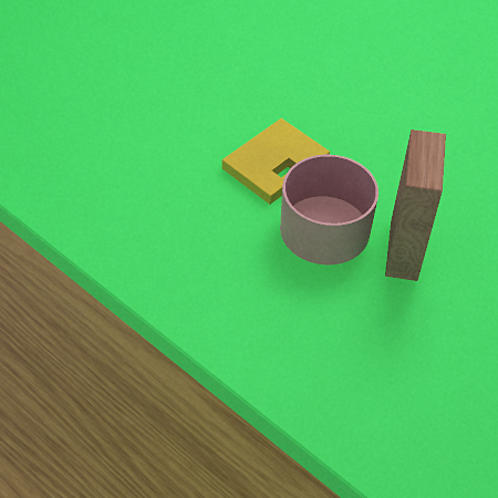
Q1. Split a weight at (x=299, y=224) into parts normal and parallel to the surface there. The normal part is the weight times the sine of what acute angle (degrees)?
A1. roughly 0 deg

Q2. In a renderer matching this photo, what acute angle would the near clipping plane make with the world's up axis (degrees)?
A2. roughly 52 deg

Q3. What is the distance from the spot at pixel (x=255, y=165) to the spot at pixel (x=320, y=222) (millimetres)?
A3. roughly 126mm

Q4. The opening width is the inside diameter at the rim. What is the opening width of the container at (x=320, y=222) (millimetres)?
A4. roughly 78mm

